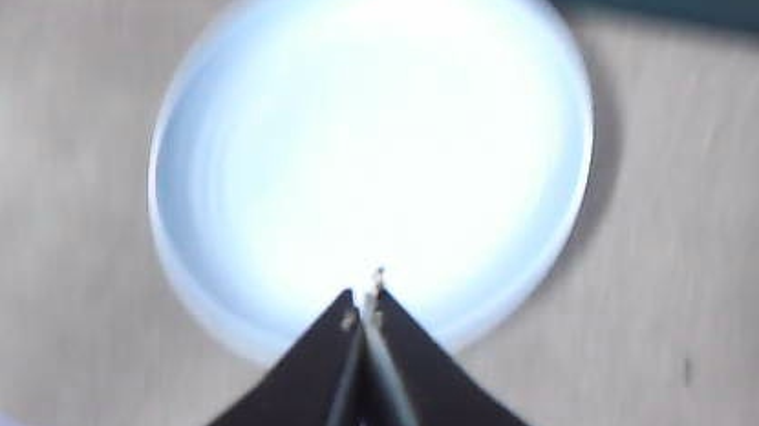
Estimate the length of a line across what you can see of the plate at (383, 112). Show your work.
Actual size ~ 20.4 cm
Opposite edges: (150, 163), (591, 132)
Apparent size = sqrt((591 - 150)**2 + (163 - 132)**2) = 442 px
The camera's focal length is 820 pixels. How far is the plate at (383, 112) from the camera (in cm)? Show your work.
Distance from the camera = focal length * actual size / apparent size = 820 * 20.4 / 442 = 37.8 cm
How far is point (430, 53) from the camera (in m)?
0.394
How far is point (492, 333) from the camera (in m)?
0.335
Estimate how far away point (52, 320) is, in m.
0.395
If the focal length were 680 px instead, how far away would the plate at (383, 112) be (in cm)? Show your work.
Distance from the camera = focal length * actual size / apparent size = 680 * 20.4 / 442 = 31.4 cm
